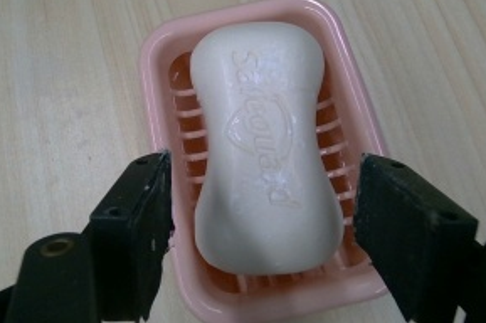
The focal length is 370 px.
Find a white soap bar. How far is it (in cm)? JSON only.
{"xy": [266, 214], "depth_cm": 11.6}
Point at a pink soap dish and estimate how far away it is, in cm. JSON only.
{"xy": [234, 301], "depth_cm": 12.7}
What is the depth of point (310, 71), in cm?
13.0
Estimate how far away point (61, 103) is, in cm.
18.0
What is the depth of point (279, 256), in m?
0.117
